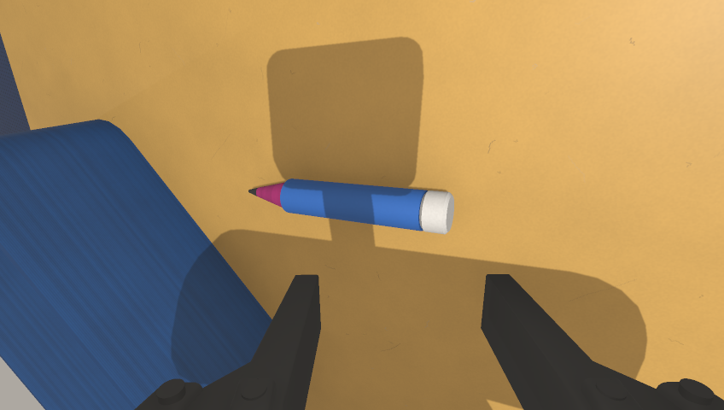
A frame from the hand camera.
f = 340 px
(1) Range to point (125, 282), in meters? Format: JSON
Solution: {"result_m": 0.151}
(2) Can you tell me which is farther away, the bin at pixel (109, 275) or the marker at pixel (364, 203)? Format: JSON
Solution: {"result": "bin"}
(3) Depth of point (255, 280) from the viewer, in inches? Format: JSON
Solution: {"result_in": 7.2}
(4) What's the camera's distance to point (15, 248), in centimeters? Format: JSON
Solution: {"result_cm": 13.2}
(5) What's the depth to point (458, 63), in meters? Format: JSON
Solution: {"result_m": 0.102}
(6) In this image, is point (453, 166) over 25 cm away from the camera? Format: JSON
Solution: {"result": false}
